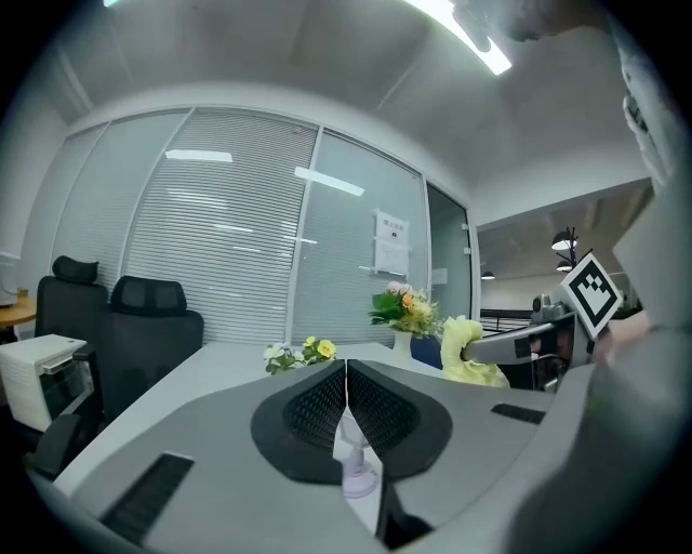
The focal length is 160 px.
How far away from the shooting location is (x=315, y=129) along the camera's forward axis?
1.073 meters

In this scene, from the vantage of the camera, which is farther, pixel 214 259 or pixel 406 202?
pixel 406 202

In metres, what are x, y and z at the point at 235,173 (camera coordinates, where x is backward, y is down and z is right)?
(-0.814, -0.664, -0.708)

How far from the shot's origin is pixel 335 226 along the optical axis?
106.0cm

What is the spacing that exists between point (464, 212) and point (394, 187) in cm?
131.5

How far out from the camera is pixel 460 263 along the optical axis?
186.0cm

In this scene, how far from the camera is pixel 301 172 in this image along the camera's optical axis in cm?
99.1

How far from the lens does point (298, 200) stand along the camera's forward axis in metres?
0.970

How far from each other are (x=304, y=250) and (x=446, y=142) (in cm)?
243.0

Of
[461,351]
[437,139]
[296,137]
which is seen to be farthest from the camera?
[437,139]

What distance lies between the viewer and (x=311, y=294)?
37.83 inches

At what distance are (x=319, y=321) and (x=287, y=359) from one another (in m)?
0.580

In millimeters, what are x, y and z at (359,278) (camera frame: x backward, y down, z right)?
(-1096, 5, 87)

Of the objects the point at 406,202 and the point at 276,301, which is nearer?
the point at 276,301

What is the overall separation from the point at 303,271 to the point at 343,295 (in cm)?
29.8

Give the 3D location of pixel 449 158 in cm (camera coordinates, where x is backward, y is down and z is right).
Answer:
(-185.1, -176.3, 151.2)

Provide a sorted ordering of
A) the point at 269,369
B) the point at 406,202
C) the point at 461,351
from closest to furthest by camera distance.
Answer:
the point at 461,351, the point at 269,369, the point at 406,202

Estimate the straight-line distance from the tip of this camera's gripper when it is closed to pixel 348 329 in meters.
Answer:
0.966

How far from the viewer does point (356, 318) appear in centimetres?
106.2

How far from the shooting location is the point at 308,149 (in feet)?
3.379

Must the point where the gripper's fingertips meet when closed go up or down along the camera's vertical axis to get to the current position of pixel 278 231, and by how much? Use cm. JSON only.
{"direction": "up", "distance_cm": 33.2}

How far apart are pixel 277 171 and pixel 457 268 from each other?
2210 millimetres

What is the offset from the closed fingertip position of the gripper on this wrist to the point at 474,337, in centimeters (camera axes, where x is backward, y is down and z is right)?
(-4.0, 1.3, 13.5)

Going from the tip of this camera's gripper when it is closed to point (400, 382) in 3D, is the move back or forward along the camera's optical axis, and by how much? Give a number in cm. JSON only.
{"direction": "back", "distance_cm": 4.5}

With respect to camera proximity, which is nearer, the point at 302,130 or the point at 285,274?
the point at 285,274

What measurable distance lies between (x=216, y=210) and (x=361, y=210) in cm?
95.7

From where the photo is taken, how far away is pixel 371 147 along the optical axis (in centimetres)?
125.5
